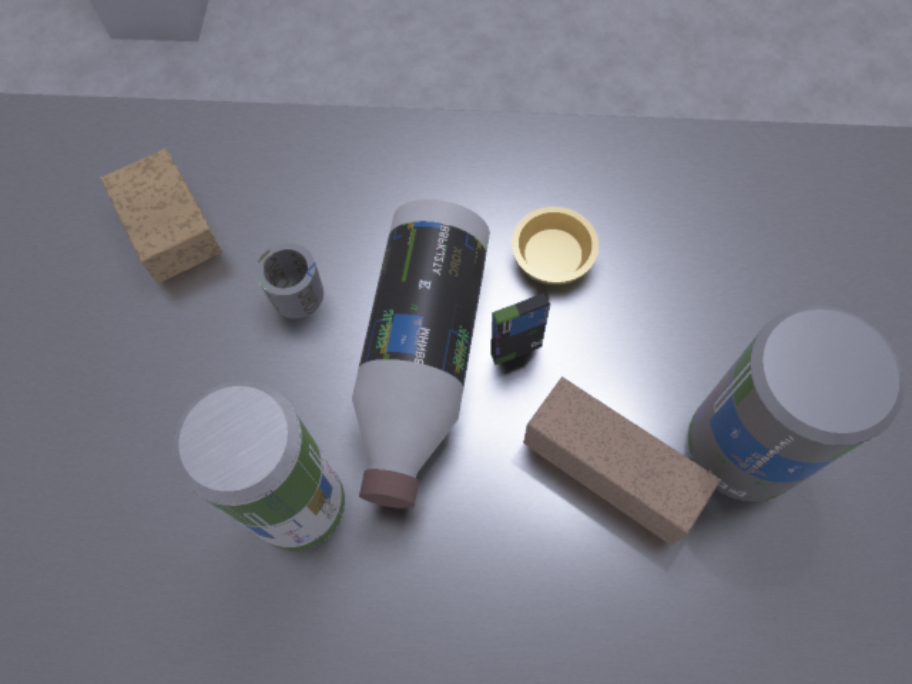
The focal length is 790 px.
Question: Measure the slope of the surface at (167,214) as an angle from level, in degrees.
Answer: Approximately 0°.

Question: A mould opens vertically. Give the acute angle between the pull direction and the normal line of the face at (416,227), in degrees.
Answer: Approximately 20°.

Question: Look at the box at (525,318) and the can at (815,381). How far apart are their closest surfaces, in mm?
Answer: Approximately 97 mm.

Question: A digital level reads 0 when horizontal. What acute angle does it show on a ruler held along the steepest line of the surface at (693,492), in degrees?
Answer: Approximately 0°.

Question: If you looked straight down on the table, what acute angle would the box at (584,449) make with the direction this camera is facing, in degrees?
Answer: Approximately 51°.

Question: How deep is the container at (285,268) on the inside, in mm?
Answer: Approximately 27 mm.

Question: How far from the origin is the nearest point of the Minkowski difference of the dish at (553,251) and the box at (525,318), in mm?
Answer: Approximately 30 mm.

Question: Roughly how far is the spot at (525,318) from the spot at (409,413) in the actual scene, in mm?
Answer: Approximately 82 mm.

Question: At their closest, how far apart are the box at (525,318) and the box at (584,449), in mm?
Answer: Approximately 33 mm.

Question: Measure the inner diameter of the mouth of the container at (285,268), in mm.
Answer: Approximately 26 mm.

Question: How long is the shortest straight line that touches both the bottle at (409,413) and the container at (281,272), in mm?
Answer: Approximately 39 mm.

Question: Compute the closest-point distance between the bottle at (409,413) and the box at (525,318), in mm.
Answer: Approximately 10 mm.

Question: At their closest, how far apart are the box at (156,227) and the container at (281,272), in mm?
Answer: Approximately 42 mm.

